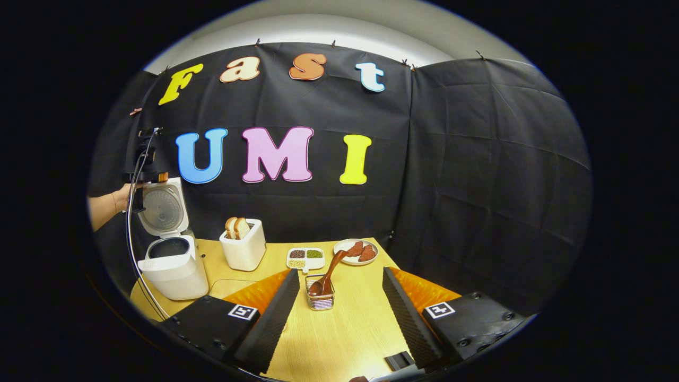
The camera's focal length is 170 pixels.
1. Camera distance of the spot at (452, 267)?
71.5cm.
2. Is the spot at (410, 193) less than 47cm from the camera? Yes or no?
No.
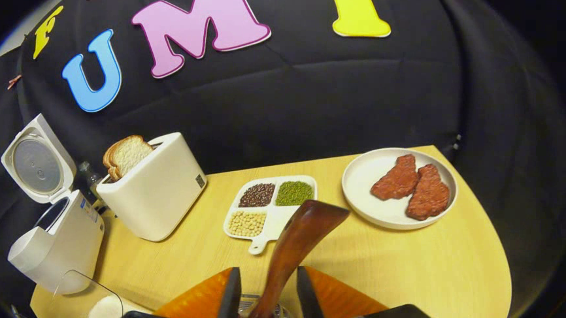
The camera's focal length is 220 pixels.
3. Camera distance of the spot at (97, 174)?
48.8cm.
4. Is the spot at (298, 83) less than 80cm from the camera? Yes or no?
Yes.
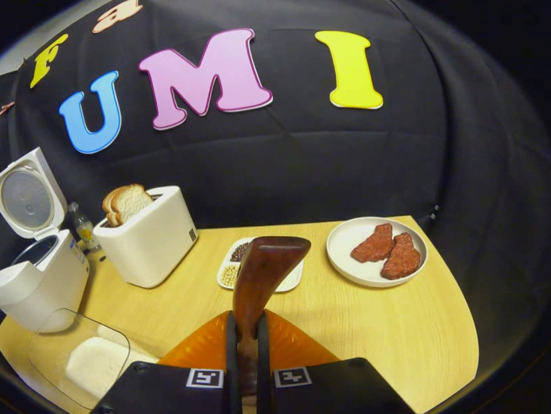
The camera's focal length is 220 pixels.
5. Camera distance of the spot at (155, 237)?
37.0cm.
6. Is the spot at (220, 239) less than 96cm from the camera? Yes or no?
Yes.
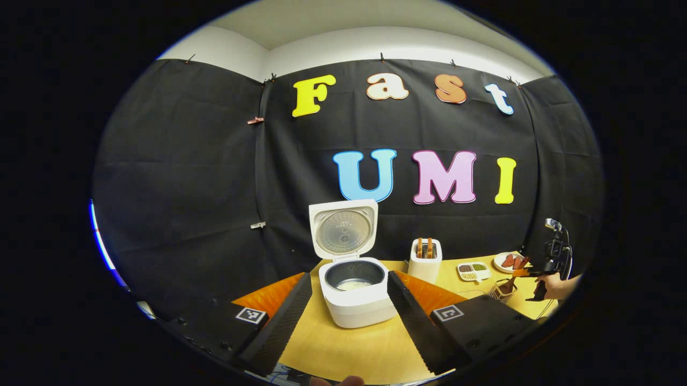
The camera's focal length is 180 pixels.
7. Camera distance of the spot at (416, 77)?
71.7cm.
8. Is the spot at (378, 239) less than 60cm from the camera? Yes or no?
No.
